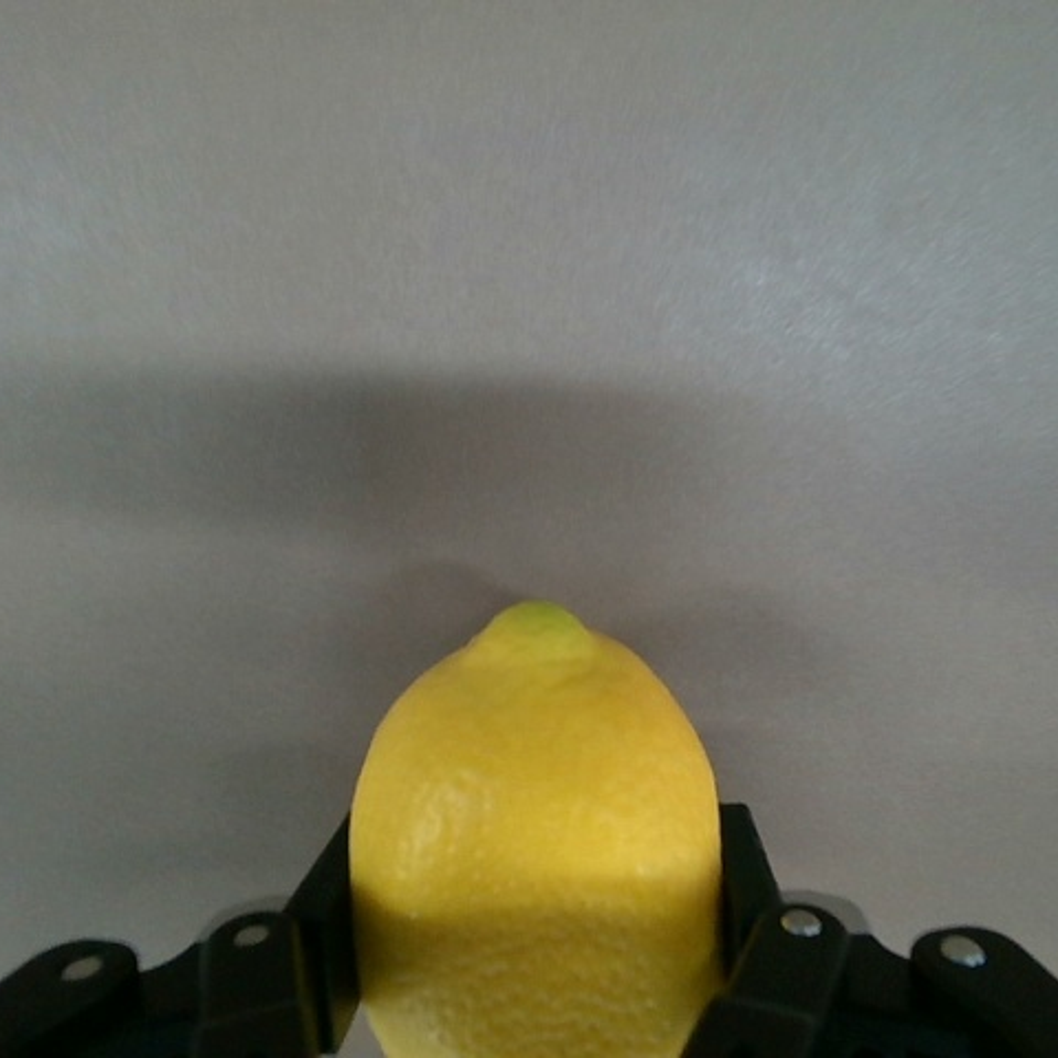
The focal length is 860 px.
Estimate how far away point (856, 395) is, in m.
0.17
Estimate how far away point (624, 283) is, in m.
0.17
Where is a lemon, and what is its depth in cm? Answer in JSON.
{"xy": [538, 847], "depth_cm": 12.0}
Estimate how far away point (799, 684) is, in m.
0.19
